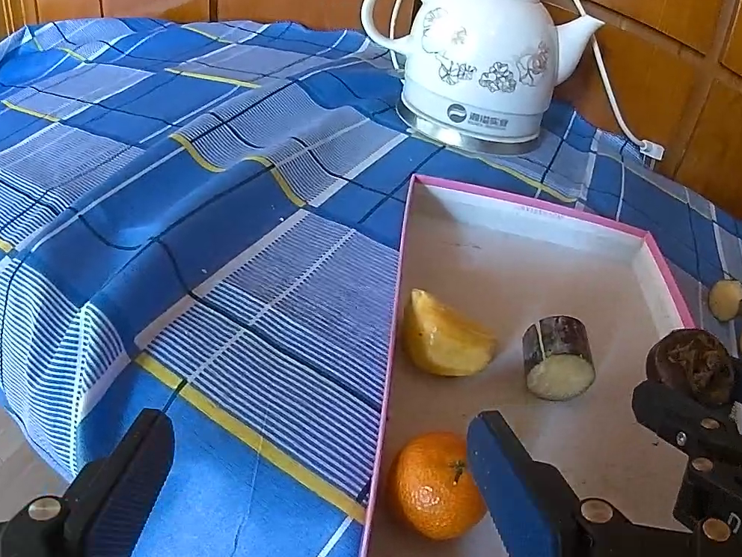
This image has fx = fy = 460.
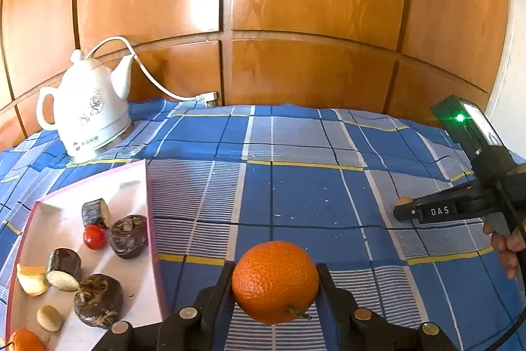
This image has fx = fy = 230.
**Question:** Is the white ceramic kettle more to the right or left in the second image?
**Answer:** left

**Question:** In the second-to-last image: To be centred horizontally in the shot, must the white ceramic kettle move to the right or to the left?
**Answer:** left

